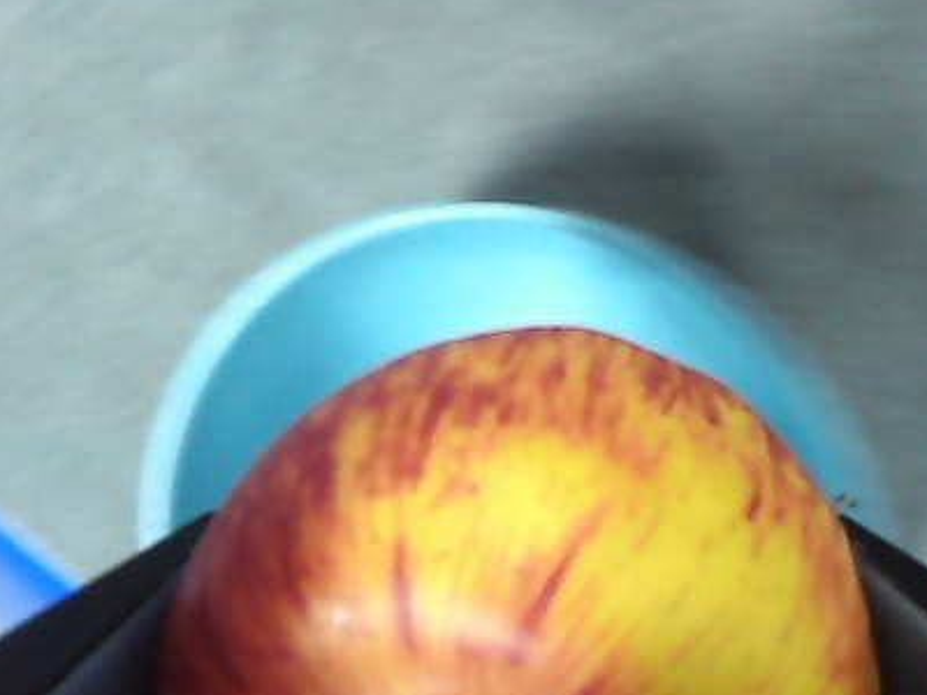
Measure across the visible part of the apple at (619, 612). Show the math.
Physical size ≈ 6.4 cm
Edge pixels: (170, 612), (865, 612)
Size in the image = 865 - 170 = 695 px
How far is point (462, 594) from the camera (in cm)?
8.2
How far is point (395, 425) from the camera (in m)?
0.091
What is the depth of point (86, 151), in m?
0.230
